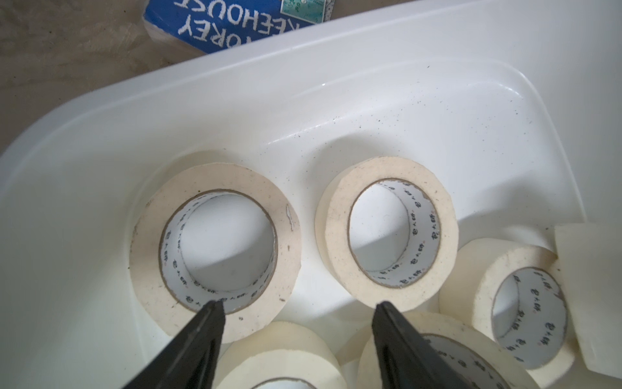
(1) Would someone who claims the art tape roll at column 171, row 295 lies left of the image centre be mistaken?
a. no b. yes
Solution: a.
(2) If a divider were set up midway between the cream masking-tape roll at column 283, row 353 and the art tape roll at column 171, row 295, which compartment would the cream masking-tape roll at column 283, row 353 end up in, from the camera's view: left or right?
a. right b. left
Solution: a.
